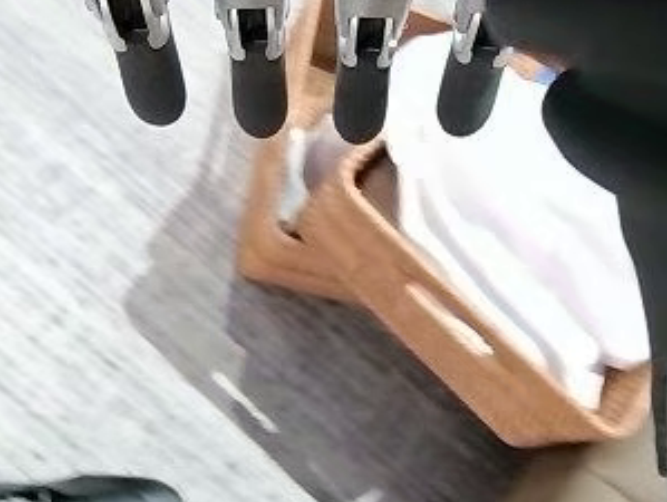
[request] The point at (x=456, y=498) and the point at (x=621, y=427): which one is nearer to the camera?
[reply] The point at (x=621, y=427).
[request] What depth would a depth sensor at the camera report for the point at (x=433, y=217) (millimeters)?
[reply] 478 millimeters.
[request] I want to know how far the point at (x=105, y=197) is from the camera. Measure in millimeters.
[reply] 618 millimeters.
